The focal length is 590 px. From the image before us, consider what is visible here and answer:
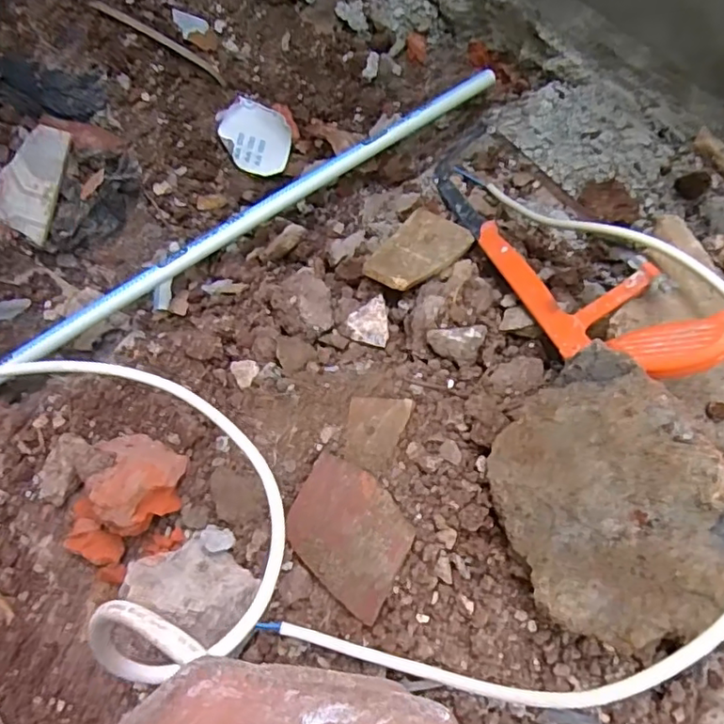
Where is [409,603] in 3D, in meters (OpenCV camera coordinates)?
(0.038, 0.191, 0.470)

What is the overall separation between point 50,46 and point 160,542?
25.46 inches

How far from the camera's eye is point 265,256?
73.4 cm

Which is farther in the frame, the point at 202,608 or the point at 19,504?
the point at 19,504

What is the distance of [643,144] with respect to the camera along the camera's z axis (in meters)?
0.73

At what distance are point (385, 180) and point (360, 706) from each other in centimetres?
77.7

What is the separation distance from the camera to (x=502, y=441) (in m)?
0.47

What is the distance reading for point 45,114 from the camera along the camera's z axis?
0.73 metres

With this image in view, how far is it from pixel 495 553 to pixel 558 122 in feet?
1.88

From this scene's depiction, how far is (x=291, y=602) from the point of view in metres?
0.48

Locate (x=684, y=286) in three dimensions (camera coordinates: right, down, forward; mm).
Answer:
(277, -65, 510)

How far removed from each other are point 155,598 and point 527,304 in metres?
0.40

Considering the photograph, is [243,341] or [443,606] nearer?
[443,606]

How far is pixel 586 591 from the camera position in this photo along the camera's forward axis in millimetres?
406

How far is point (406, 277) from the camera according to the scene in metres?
0.58

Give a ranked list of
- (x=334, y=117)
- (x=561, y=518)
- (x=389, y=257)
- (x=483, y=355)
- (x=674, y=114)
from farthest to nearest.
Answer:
(x=334, y=117) > (x=674, y=114) > (x=389, y=257) > (x=483, y=355) > (x=561, y=518)

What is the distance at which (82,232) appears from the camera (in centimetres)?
72.8

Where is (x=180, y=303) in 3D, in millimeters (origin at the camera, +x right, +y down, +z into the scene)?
(-226, -73, 738)

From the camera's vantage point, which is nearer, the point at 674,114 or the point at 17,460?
the point at 17,460

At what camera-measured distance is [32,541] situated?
21.13 inches

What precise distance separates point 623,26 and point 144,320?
67.3 centimetres

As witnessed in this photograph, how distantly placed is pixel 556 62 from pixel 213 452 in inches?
26.47

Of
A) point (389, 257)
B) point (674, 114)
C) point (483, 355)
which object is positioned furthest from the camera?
point (674, 114)
